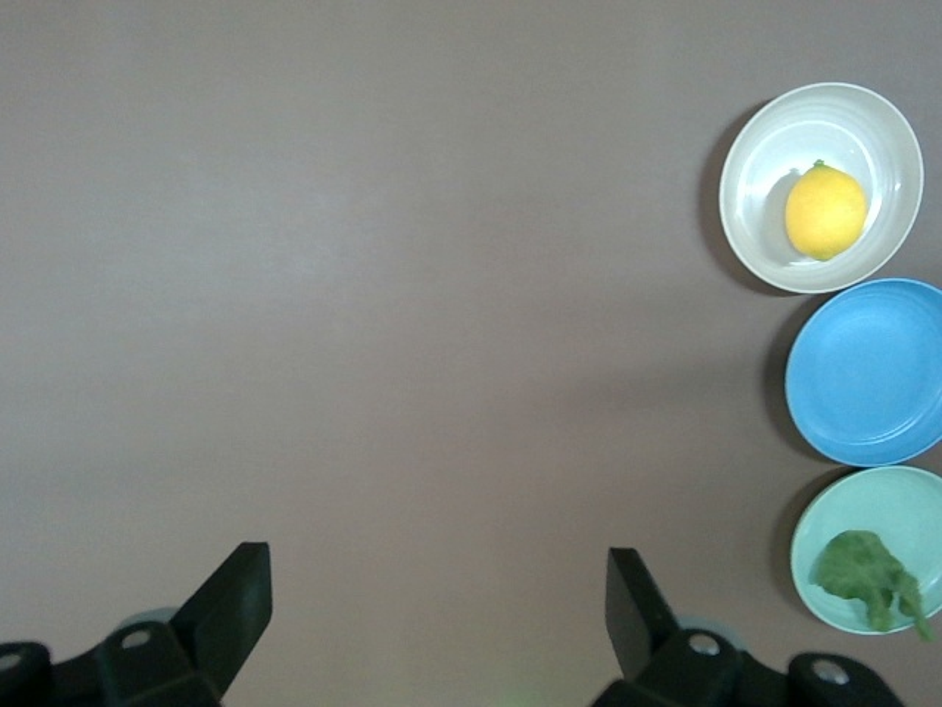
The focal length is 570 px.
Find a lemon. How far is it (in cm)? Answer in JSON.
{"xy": [826, 206], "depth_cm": 51.5}
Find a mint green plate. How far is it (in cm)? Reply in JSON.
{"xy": [894, 501], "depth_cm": 62.1}
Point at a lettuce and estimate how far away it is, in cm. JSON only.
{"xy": [858, 567], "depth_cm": 62.7}
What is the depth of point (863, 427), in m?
0.603
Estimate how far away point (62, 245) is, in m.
0.569
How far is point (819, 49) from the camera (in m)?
0.546
